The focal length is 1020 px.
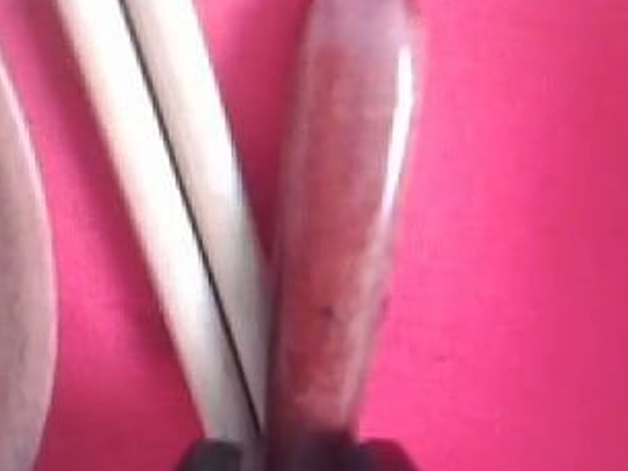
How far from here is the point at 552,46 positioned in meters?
0.115

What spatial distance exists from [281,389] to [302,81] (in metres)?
0.036

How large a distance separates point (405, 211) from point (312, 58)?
0.024m

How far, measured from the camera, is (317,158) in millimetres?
110

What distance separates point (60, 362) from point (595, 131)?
0.071 metres

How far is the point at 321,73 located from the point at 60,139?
31 millimetres

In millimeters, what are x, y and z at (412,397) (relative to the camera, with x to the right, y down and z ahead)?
(13, 21, 133)

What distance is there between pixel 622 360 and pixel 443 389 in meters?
0.023

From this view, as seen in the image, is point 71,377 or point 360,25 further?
point 71,377

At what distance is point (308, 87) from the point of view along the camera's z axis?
0.109 meters

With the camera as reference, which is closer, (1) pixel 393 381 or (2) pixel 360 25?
(2) pixel 360 25

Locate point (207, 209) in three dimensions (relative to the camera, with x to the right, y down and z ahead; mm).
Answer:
(-12, -3, 116)

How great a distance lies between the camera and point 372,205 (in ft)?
0.365

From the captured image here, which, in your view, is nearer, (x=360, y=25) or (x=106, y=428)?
(x=360, y=25)

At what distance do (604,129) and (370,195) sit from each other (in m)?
0.030

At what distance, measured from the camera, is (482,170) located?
121 mm

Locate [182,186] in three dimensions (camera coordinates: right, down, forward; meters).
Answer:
(-0.015, -0.006, 0.117)

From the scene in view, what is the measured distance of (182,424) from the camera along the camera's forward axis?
131 mm

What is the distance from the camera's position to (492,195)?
12.2cm

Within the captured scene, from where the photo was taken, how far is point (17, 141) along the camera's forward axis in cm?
11.0

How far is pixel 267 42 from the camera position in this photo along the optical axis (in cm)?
11.3
